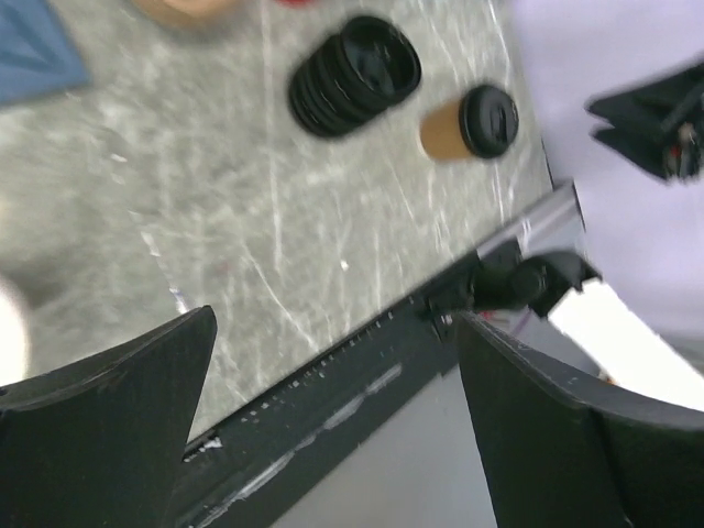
If I'm looking through this camera, how far away is point <452, 145>, in centimeters? No need to be exact. 50 cm
Give me the depth of point <146, 79>. Report lengths in centimeters. No need to be exact. 37 cm
Give the depth of point <336, 454> relative to the camera. Report lengths in centimeters. No need to be exact. 48 cm
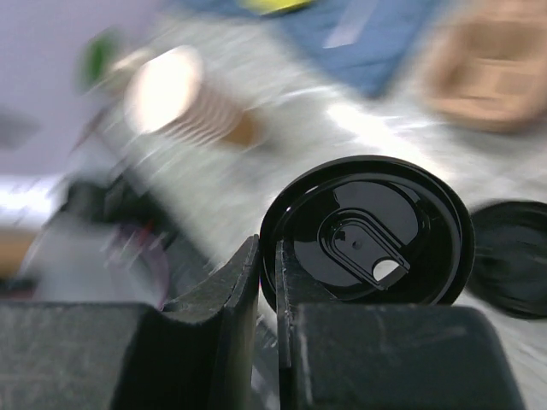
If I'm looking through this camera, how far away is point <18, 108>, in centimeters? No need to be exact. 65 cm
Give me the depth of point <381, 178>. Report lengths in centimeters. No need to be exact. 13 cm
Give the depth of point <139, 227> relative to the camera. Report lengths in centimeters. No need to be exact. 62 cm
